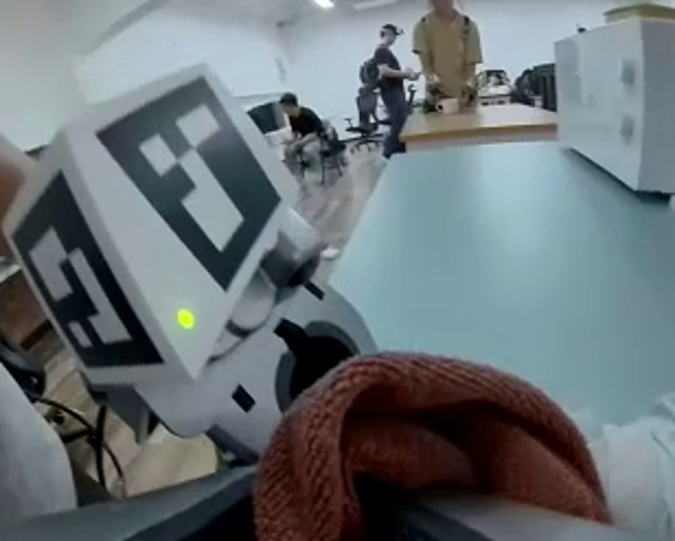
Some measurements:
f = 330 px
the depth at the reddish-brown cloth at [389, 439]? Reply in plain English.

The reddish-brown cloth at [389, 439] appears at a camera distance of 8.3 cm.

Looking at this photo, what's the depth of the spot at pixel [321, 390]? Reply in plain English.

The camera sees the spot at pixel [321, 390] at a depth of 8.4 cm.

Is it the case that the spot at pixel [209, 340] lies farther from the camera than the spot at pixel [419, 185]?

No

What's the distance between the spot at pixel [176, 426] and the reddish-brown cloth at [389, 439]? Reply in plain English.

A straight line from the spot at pixel [176, 426] to the reddish-brown cloth at [389, 439] would be 6.5 cm long.

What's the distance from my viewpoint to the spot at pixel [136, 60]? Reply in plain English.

The distance from the camera to the spot at pixel [136, 60] is 324.0 cm.

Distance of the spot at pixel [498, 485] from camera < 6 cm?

No

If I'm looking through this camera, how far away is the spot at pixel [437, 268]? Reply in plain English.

The spot at pixel [437, 268] lies at roughly 35.7 cm from the camera.

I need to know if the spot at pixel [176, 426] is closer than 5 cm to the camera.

No

